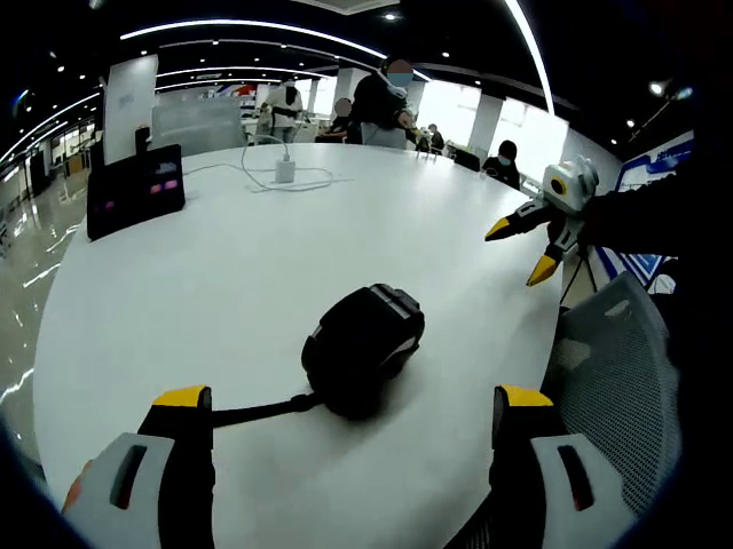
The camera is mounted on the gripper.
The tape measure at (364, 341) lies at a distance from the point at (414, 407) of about 10.8cm.
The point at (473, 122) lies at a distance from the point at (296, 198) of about 555.4cm.
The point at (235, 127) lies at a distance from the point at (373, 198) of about 89.9cm.
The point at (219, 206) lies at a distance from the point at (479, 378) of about 50.2cm.
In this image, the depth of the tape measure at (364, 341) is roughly 12.6cm.
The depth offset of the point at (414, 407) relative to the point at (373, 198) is -36.6cm.
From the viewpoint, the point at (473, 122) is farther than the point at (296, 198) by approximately 364.2cm.
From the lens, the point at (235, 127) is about 88.9cm away.
